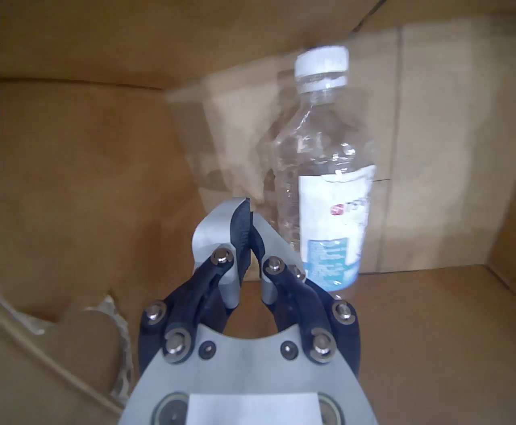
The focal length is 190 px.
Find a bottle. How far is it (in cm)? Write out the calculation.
Location: (323, 152)
Edges: (316, 48), (332, 290)
Size in pixels = sqrt((332 - 316)^2 + (290 - 48)^2) = 243 px
Real size: about 15.7 cm
Depth = focal length * real size / size in pixels = 190 * 15.7 / 243 = 12.3 cm
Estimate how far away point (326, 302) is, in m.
0.078
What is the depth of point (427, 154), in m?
0.148
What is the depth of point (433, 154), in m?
0.147
